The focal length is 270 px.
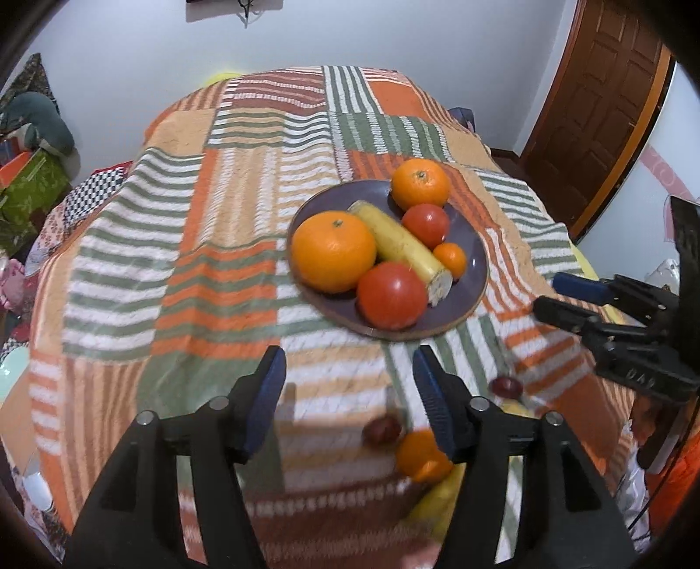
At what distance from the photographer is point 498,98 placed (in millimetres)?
1316

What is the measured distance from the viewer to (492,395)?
176 mm

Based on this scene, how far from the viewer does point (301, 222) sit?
0.822 ft

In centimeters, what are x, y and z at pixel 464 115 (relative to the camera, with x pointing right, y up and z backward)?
(61.5, 90.4, -116.1)

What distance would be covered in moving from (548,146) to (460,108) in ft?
3.06

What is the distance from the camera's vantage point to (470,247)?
0.833 feet

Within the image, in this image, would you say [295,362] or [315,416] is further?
[295,362]

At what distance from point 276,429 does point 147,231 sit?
242mm

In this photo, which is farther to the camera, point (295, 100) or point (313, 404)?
point (295, 100)

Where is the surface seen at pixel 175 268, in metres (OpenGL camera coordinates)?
(-0.174, 0.013, -0.224)

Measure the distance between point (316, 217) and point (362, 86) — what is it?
0.48m

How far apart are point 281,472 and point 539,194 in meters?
2.28

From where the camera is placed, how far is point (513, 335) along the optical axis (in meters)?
0.20

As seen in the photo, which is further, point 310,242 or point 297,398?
point 310,242

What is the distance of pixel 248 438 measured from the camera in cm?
6.6

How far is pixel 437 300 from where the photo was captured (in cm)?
21.9

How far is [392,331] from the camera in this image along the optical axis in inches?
7.62
